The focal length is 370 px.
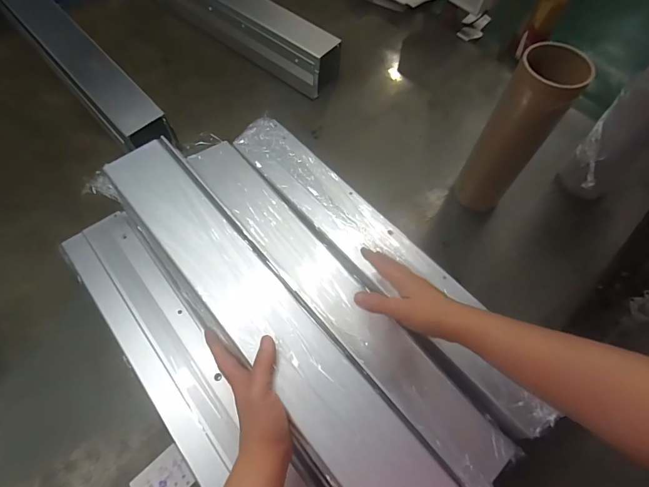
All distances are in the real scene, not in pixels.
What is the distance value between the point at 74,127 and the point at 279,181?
457mm

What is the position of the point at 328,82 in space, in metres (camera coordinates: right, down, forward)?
(0.009, -0.338, 0.773)

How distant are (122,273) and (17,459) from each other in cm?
26.3

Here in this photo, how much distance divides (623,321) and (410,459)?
82.4 cm

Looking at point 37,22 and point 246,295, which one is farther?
point 37,22

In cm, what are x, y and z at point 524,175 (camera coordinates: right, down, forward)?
(39.1, -13.3, 71.7)

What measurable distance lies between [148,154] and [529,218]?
0.61 meters

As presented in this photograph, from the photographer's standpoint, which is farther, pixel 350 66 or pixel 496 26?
pixel 496 26

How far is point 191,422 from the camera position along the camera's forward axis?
1.357 feet

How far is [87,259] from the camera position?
1.637 ft

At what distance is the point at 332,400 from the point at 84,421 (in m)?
0.37

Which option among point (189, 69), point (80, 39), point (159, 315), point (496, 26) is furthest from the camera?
point (496, 26)

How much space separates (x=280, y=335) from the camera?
359mm

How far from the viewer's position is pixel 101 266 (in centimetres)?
49.4

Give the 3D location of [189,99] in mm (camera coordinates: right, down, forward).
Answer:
(-279, -299, 760)

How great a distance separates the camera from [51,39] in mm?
656

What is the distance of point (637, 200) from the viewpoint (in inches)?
25.71

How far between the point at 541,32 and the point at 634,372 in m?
0.81

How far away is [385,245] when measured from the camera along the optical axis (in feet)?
1.69

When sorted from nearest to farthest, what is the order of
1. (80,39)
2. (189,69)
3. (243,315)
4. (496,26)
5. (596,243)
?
(243,315) < (596,243) < (80,39) < (189,69) < (496,26)

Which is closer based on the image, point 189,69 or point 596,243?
point 596,243

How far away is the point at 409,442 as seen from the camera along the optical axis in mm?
324

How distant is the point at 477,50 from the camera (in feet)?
2.86
